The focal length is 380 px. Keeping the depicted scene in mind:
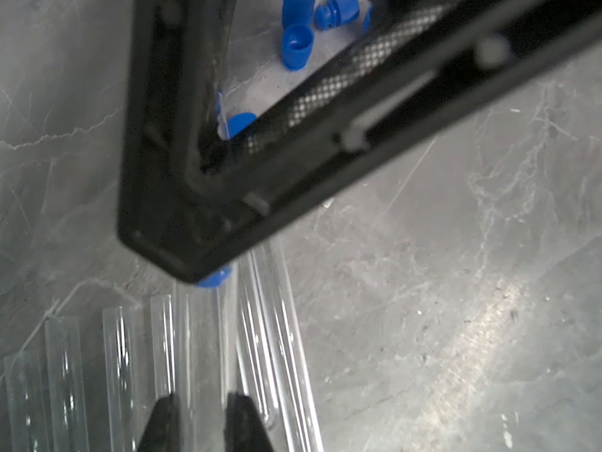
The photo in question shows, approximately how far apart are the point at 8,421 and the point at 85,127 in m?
0.14

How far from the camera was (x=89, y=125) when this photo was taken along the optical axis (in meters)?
0.19

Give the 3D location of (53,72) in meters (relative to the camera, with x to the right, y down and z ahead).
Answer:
(-0.145, -0.084, 0.192)

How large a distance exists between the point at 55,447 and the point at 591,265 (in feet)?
0.83

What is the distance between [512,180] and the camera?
20.3 centimetres

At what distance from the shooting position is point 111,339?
17.2 cm

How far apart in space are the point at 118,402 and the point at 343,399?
0.337 feet

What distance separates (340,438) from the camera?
0.580ft

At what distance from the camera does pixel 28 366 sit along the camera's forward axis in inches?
6.53

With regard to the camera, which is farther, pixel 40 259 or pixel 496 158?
pixel 496 158

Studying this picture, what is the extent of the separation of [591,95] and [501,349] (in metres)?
0.12

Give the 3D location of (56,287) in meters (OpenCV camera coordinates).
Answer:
(-0.124, 0.030, 0.173)

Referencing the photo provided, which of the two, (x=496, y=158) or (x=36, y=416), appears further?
(x=496, y=158)

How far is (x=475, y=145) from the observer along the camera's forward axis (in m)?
0.20

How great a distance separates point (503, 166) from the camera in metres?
0.20

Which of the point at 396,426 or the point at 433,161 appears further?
the point at 433,161

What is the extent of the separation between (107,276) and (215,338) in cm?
6.2

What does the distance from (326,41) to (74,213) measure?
16.2 cm

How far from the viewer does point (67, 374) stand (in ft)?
0.55

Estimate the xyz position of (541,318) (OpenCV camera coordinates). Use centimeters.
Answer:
(10.0, 3.6, 19.3)

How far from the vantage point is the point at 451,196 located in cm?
19.9
